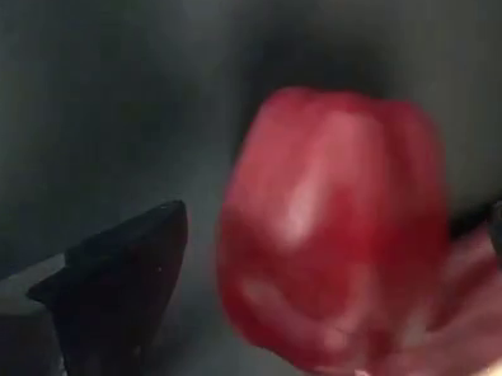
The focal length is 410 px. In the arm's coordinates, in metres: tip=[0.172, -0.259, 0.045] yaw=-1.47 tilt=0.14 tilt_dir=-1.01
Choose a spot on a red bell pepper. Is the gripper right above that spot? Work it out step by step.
Red bell pepper: pixel (329, 224)
Spot straight below the gripper: (344, 222)
Offset right in the picture ≈ -0.005 m
Offset up in the picture ≈ 0.001 m
Picture right, in the arm's axes = (cos(yaw), sin(yaw)) = (cos(-1.47), sin(-1.47)) = (0.101, -0.995)
Picture up, in the arm's axes = (-sin(yaw), cos(yaw)) = (0.995, 0.101)
Move = offset right × picture right + offset up × picture up = -0.005 × (0.101, -0.995) + 0.001 × (0.995, 0.101) = (0.000, 0.005) m
Target = tip + move = (0.172, -0.259) + (0.000, 0.005) = (0.172, -0.254) m
Distance to move = √(0.000² + 0.005²) = 0.005 m
Lined up (within 0.02 m)? 0.005 < 0.02, so yes
